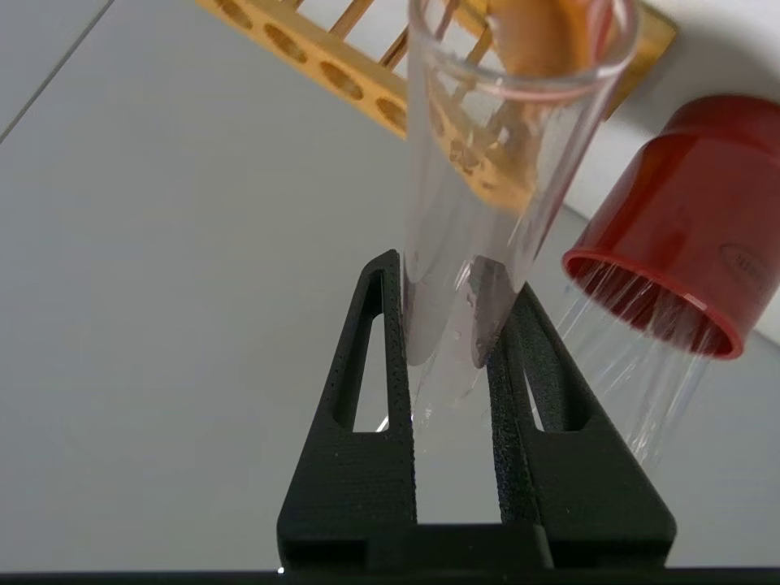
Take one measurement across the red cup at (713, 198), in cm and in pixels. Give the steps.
True size ≈ 11.2 cm
Opposite edges: (638, 329), (769, 102)
Size in pixels = sqrt((769 - 638)^2 + (329 - 102)^2) = 262 px
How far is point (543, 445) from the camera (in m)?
0.08
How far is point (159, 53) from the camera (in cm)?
43.8
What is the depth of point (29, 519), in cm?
41.0
